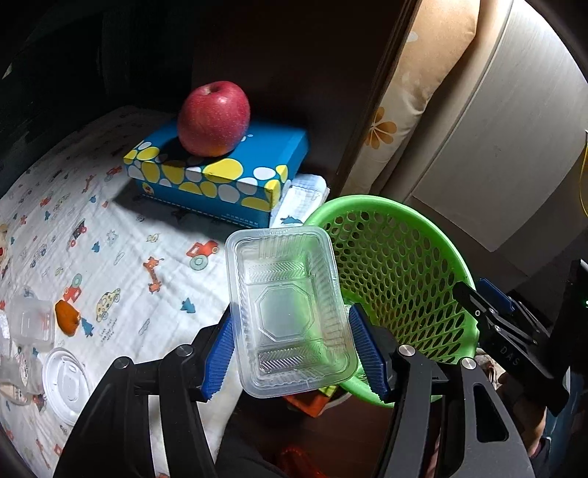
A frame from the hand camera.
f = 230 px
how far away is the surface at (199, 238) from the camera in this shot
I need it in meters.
0.269 meters
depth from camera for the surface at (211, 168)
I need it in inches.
8.7 inches
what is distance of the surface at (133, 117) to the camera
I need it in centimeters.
43.7 centimeters
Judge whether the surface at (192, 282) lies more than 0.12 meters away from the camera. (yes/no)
Yes
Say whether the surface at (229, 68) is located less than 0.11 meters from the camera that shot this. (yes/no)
No
